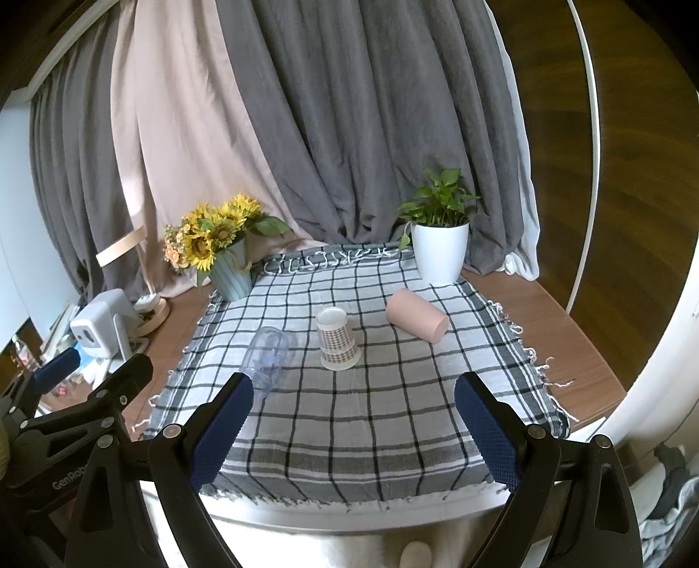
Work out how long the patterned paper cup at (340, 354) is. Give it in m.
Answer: 0.109 m
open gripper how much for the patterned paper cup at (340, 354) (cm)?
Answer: 5.7 cm
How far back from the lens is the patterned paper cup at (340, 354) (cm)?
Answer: 43.9 cm
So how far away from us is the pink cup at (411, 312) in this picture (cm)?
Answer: 47.1 cm
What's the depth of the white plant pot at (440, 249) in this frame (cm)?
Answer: 56.8 cm
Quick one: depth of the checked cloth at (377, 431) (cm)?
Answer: 34.4 cm
